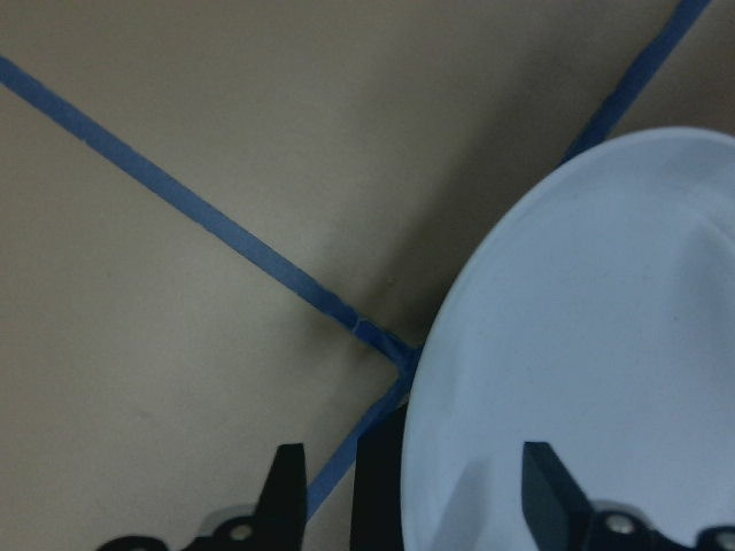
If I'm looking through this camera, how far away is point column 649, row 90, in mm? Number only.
214

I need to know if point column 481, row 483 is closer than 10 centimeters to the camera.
No.

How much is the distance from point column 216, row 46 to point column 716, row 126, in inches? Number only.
8.0

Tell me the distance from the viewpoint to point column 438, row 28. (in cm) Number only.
21.0

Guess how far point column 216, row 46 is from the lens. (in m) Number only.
0.211

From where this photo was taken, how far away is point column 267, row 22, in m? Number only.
0.210

